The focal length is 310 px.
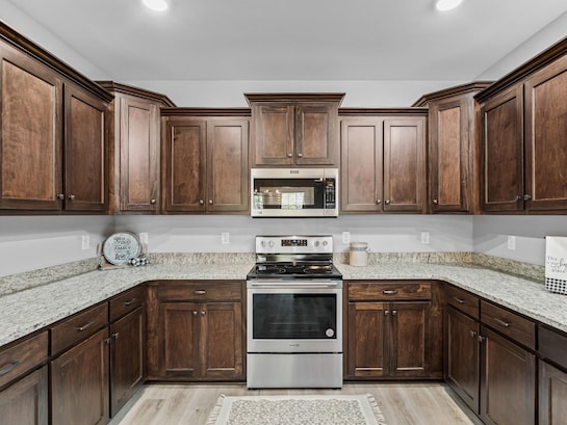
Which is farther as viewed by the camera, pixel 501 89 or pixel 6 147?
pixel 501 89

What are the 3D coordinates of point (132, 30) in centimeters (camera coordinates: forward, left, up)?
(243, 113, 138)

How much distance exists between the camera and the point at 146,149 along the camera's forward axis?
283cm

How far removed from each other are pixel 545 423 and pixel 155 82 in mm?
3963

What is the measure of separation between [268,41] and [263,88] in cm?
72

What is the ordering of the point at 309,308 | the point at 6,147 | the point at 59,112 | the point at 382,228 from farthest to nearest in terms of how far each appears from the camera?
the point at 382,228
the point at 309,308
the point at 59,112
the point at 6,147

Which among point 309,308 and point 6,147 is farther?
point 309,308

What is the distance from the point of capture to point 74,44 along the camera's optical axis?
266 centimetres

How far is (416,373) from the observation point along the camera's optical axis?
253 cm

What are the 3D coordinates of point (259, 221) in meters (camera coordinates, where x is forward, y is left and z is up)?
(3.22, 0.24, -0.10)

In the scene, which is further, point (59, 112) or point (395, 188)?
point (395, 188)

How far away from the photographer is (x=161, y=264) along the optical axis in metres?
3.17

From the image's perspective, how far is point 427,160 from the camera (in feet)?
9.22

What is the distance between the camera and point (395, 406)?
229 centimetres

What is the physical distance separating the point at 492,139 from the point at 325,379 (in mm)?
2306

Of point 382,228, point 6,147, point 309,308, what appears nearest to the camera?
point 6,147

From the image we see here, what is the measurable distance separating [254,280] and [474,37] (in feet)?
8.57

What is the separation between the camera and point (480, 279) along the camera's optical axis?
234cm

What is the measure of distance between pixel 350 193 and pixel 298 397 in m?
1.73

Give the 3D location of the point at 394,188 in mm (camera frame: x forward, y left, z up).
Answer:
(2841, -1029, 221)

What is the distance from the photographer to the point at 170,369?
2.62 meters

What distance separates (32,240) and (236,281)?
4.80 feet

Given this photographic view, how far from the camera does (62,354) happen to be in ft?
5.51
